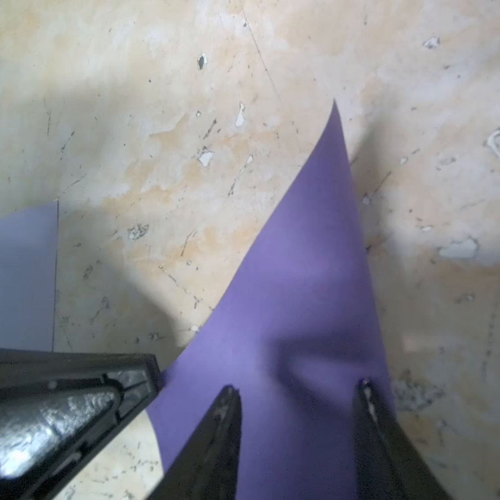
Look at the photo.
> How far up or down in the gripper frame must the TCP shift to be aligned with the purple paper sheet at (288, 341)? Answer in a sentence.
In the end effector frame, the vertical misalignment between the approach axis and the purple paper sheet at (288, 341) is 0.9 centimetres up.
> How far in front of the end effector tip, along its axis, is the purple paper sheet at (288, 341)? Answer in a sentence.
In the pointing direction, the distance still to close between the jaws and the purple paper sheet at (288, 341) is 1.5 centimetres.
